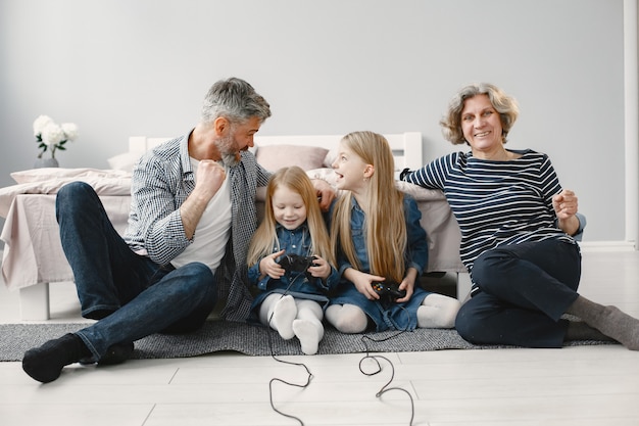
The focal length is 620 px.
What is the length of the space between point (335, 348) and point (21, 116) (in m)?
3.14

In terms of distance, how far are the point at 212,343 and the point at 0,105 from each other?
9.79ft

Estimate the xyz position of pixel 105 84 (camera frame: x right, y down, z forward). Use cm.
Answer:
(-137, -83, 396)

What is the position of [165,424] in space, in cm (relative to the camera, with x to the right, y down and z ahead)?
(-30, 41, 119)

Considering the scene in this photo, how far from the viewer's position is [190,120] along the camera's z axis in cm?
399

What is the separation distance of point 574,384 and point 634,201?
3128 mm

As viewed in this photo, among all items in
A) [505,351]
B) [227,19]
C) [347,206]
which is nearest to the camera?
[505,351]

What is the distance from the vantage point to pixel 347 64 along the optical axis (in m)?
4.02

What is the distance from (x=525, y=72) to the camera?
4.05 metres

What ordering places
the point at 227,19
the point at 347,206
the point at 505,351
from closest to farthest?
1. the point at 505,351
2. the point at 347,206
3. the point at 227,19

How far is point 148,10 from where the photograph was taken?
13.0ft

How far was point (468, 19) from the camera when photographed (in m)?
4.03

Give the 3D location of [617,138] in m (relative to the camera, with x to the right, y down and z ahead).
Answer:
(1.97, -0.49, 4.09)

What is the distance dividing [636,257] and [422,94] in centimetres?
166

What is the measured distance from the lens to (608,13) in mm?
4051

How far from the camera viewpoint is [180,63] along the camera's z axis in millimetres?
3982

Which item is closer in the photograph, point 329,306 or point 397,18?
point 329,306

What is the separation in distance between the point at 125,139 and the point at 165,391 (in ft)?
9.53

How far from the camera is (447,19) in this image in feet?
13.2

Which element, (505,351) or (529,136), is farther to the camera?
(529,136)

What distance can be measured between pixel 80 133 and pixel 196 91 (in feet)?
2.60

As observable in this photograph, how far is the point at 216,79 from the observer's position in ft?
13.1

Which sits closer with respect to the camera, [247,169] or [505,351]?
[505,351]
